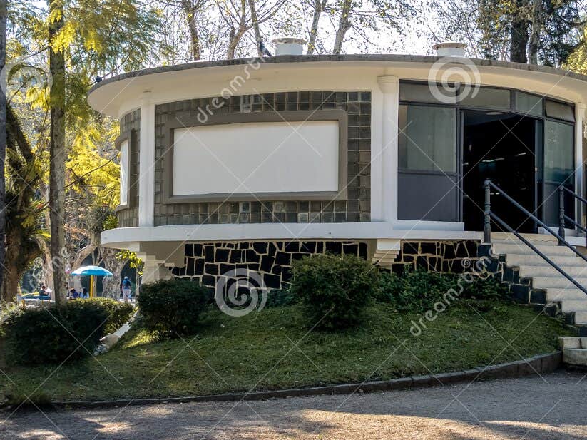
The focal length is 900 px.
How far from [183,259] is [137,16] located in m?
7.69

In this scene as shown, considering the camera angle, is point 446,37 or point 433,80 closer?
point 433,80

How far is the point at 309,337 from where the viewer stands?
11.6 meters

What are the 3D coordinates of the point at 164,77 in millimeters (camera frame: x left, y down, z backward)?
(2032, -2256, -14406)

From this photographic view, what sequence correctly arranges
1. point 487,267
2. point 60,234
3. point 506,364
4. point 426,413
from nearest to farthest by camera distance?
point 426,413
point 506,364
point 487,267
point 60,234

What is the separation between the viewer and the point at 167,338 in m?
13.0

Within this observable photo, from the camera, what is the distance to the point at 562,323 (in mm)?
12620

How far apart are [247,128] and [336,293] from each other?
3.62 metres

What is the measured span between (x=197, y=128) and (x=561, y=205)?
20.8 feet

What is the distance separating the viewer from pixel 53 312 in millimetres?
11355

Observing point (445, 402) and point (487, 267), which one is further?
point (487, 267)

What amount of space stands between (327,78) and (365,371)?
5.15 m

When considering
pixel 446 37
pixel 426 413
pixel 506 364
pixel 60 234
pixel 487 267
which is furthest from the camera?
pixel 446 37

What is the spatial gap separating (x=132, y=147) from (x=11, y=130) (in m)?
6.49

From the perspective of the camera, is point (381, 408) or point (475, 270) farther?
point (475, 270)

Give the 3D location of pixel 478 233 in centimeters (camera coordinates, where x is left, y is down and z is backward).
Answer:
(-289, 21, -1397)

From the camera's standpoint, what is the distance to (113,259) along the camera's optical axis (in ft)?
142

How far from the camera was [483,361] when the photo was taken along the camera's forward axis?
36.3 ft

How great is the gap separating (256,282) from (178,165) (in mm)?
2340

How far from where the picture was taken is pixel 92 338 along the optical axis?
1139 centimetres

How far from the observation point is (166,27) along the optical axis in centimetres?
2706

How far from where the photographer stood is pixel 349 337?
37.9 feet

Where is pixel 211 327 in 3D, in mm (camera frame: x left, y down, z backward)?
(1152, 1521, -12922)
